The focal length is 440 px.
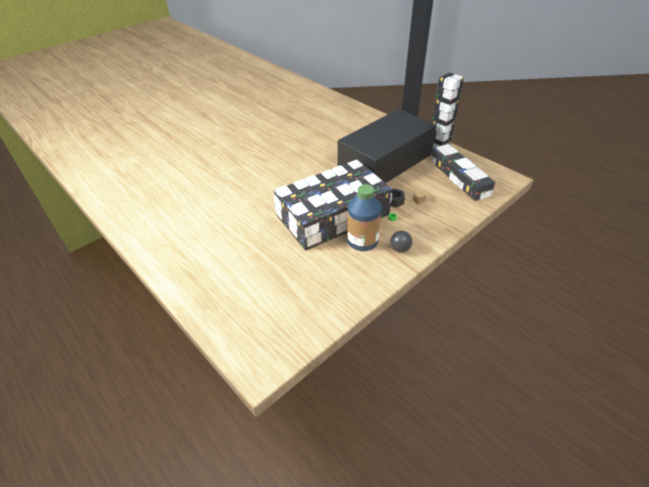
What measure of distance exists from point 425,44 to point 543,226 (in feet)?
4.222

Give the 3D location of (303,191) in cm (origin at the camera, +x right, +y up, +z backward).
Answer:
(-4.3, 10.6, -89.1)

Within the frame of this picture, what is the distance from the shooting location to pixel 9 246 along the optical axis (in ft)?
7.332

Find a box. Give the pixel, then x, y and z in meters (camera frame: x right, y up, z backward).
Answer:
(388, 144), at (0.144, 0.220, -0.987)

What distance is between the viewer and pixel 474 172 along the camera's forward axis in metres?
0.978

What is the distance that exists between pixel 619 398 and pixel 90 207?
5.925 ft

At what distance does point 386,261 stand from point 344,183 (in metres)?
0.189

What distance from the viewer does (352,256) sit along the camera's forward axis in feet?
2.801

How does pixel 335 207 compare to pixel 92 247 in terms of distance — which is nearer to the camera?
pixel 335 207

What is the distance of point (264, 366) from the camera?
26.96 inches

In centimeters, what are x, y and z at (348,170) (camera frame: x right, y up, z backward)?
(5.1, 15.4, -93.9)

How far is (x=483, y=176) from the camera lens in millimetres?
966

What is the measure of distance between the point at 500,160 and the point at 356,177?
2.073m

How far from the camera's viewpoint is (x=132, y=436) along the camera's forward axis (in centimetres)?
152.6

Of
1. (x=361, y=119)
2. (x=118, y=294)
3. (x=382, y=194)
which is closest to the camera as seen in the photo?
(x=382, y=194)

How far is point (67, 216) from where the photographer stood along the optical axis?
6.860 feet

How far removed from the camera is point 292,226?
87.8 cm

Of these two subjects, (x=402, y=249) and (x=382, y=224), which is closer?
(x=402, y=249)

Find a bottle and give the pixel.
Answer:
(363, 219)

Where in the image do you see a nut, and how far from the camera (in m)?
(397, 198), 0.947 m
